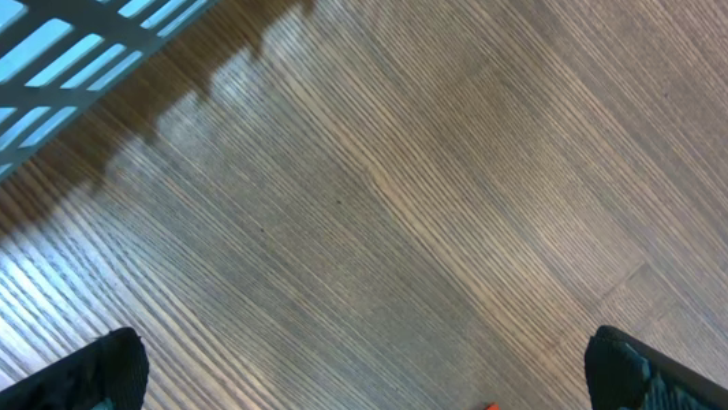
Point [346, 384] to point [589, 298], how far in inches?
6.3
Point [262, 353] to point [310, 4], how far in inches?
7.8
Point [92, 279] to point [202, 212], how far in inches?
2.8
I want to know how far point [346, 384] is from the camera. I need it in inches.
10.5
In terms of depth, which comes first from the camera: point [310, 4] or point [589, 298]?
point [310, 4]
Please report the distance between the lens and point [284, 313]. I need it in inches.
10.2
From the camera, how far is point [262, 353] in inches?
10.2
